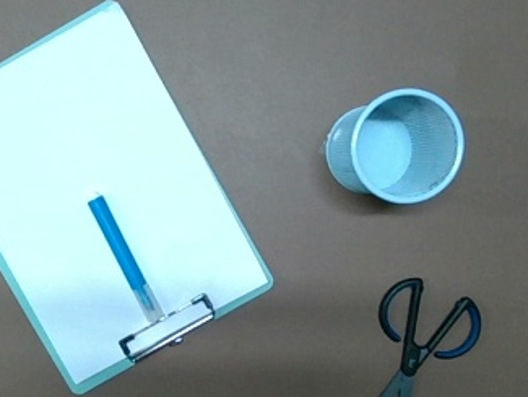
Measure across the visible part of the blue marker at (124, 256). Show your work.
True span ~ 13.0 cm
Opposite edges: (94, 198), (157, 320)
Span in pixels = sqrt((157 - 94)**2 + (320 - 198)**2) = 137 px
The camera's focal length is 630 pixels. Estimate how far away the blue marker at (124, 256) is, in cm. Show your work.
Distance = focal length * true span / span in pixels = 630 * 13.0 / 137 = 59.8 cm
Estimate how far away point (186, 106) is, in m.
0.588
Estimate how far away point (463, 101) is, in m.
0.585
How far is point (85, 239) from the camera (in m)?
0.595
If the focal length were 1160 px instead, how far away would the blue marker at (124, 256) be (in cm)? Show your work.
Distance = focal length * true span / span in pixels = 1160 * 13.0 / 137 = 110.1 cm
